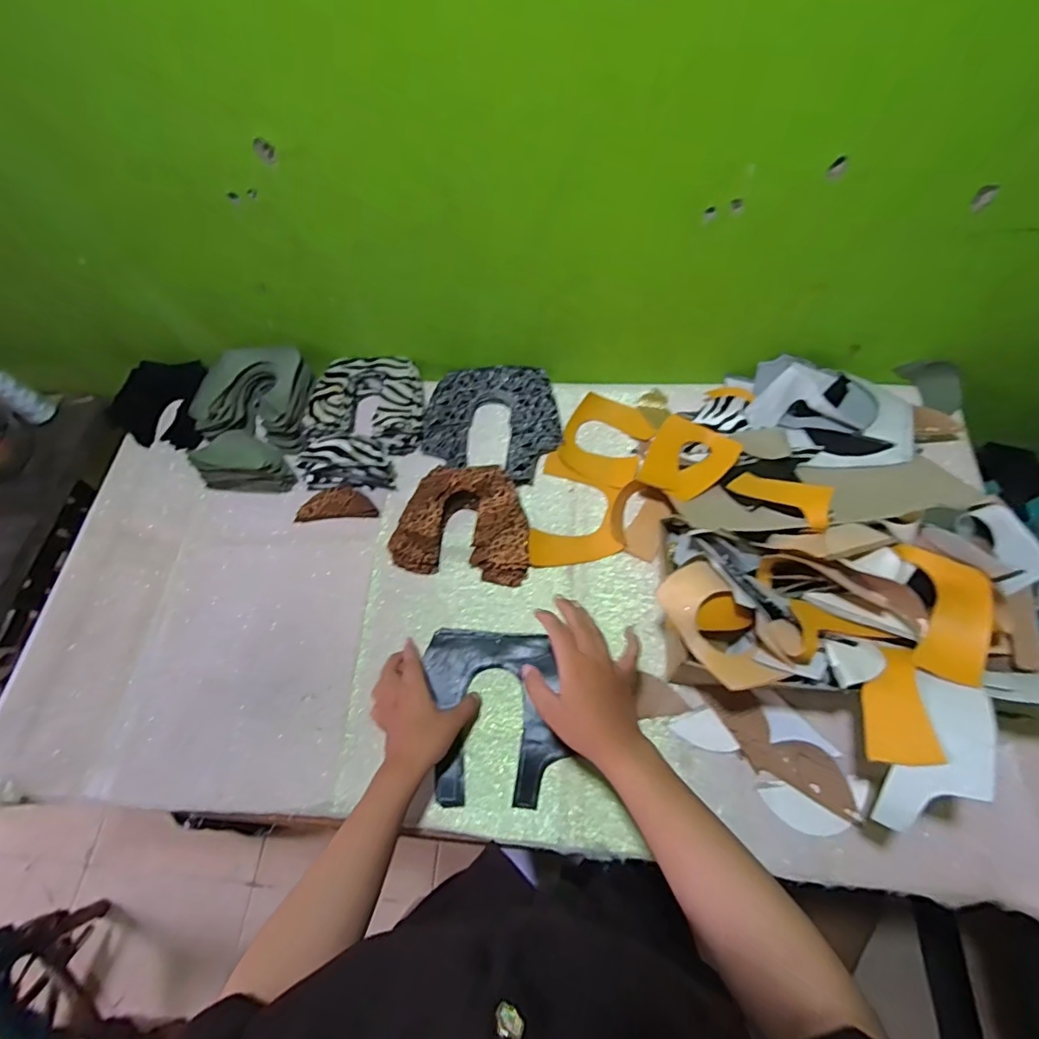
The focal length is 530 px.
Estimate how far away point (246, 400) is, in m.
0.75
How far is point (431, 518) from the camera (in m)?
0.66
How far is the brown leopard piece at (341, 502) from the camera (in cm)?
72.7
